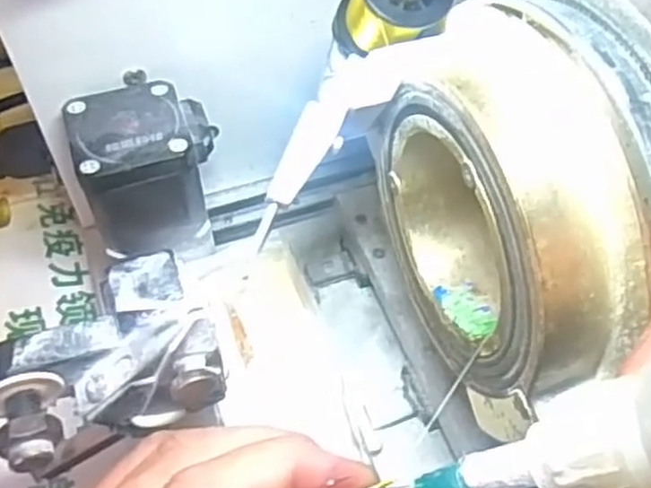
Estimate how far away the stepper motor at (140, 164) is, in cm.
28.8
